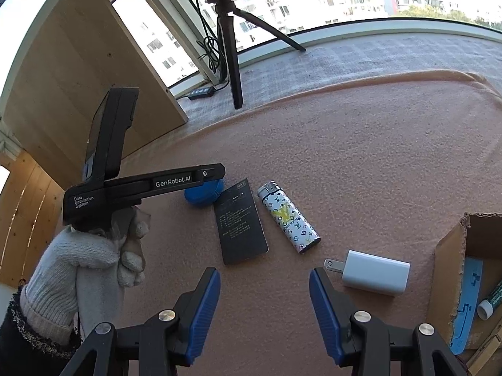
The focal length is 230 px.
<question>To approach the patterned lighter from the side facing the lid, do I come in from the left or right, in the camera view?</question>
<answer>left</answer>
<question>Hauling the lid over to the white charger plug, which side of the lid is the leading side, right or left?</question>
<answer>right</answer>
<question>In the camera view, does sliding the white charger plug away from the patterned lighter mean moving it right or left?</question>
<answer>right</answer>
<question>To get the lid sharp after focusing on the white charger plug, would the focus have to move farther out?</question>
<answer>yes</answer>
<question>Reading the photo row by row from the top, which of the lid or the white charger plug would you reach first?</question>
<answer>the lid</answer>
<question>For the slowest grab of the cardboard box located at (448, 250), should the gripper parked at the right or left edge of the picture be used?</question>
<answer>left</answer>
